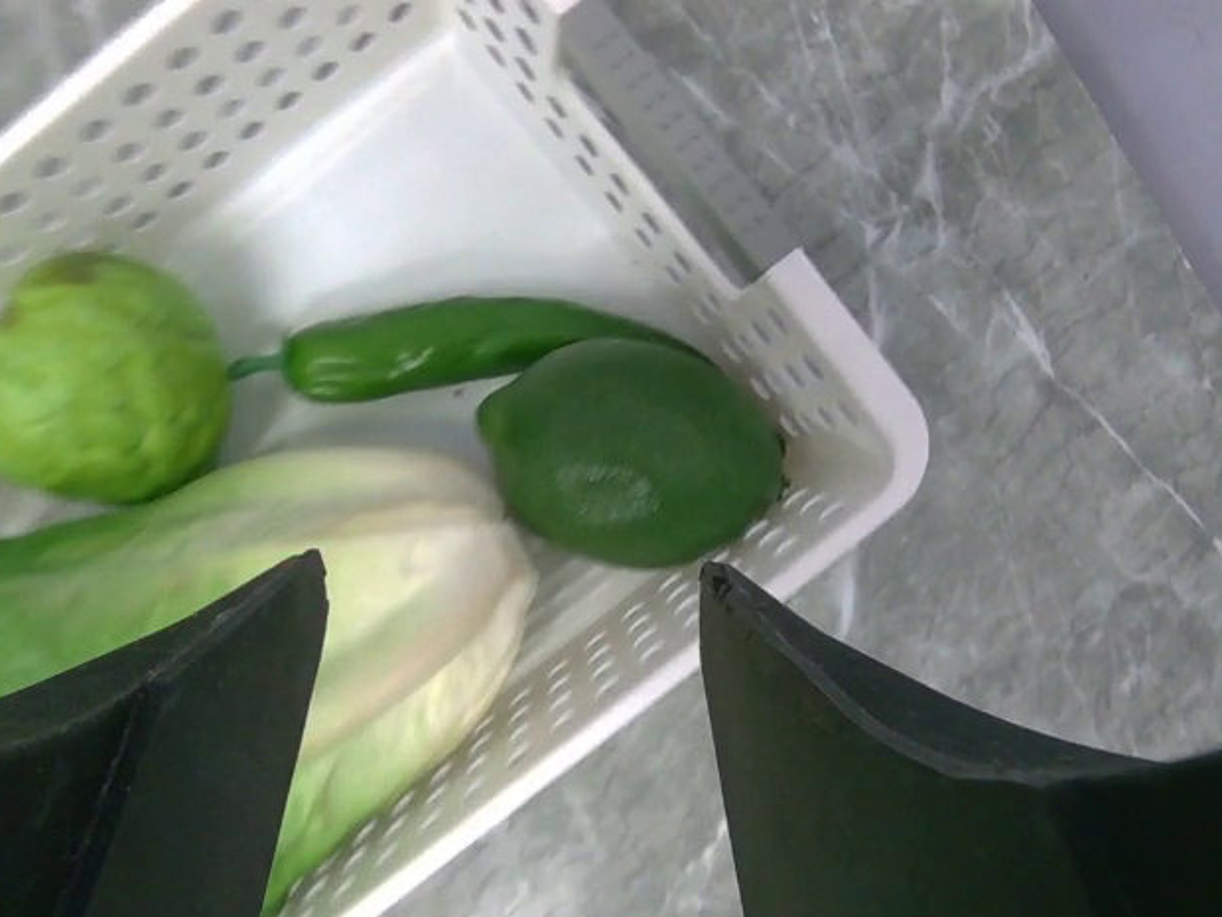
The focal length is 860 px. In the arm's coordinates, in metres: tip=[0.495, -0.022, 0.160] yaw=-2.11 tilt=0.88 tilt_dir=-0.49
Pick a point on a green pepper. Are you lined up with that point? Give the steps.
Green pepper: at (448, 340)
Where the gripper would land, going straight down: (541, 539)
Error right in the image ≈ -0.030 m
Error up in the image ≈ 0.059 m
Image right, in the arm's axes = (cos(yaw), sin(yaw)) = (cos(-2.11), sin(-2.11)) = (-0.513, -0.858)
Image up, in the arm's axes = (-sin(yaw), cos(yaw)) = (0.858, -0.513)
Move = error right · image right + error up · image up = -0.030 · (-0.513, -0.858) + 0.059 · (0.858, -0.513) = (0.066, -0.005) m
New position = tip + move = (0.495, -0.022) + (0.066, -0.005) = (0.561, -0.027) m
Length of the move = √(0.066² + (-0.005)²) = 0.066 m
Lined up (within 0.02 m)? 0.066 ≥ 0.02, so no
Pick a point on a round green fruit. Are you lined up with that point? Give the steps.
Round green fruit: at (93, 375)
Where the gripper would land, going straight down: (541, 539)
Error right in the image ≈ -0.117 m
Error up in the image ≈ 0.044 m
Image right, in the arm's axes = (cos(yaw), sin(yaw)) = (cos(-2.11), sin(-2.11)) = (-0.513, -0.858)
Image up, in the arm's axes = (-sin(yaw), cos(yaw)) = (0.858, -0.513)
Move = error right · image right + error up · image up = -0.117 · (-0.513, -0.858) + 0.044 · (0.858, -0.513) = (0.098, 0.078) m
New position = tip + move = (0.495, -0.022) + (0.098, 0.078) = (0.593, 0.056) m
Length of the move = √(0.098² + 0.078²) = 0.125 m
Lined up (within 0.02 m)? 0.125 ≥ 0.02, so no
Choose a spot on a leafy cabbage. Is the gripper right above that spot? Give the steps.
Leafy cabbage: at (369, 563)
Where the gripper would land, going straight down: (541, 539)
Error right in the image ≈ -0.041 m
Error up in the image ≈ -0.005 m
Image right, in the arm's axes = (cos(yaw), sin(yaw)) = (cos(-2.11), sin(-2.11)) = (-0.513, -0.858)
Image up, in the arm's axes = (-sin(yaw), cos(yaw)) = (0.858, -0.513)
Move = error right · image right + error up · image up = -0.041 · (-0.513, -0.858) + (-0.005) · (0.858, -0.513) = (0.017, 0.038) m
New position = tip + move = (0.495, -0.022) + (0.017, 0.038) = (0.512, 0.016) m
Length of the move = √(0.017² + 0.038²) = 0.042 m
Lined up (within 0.02 m)? 0.042 ≥ 0.02, so no
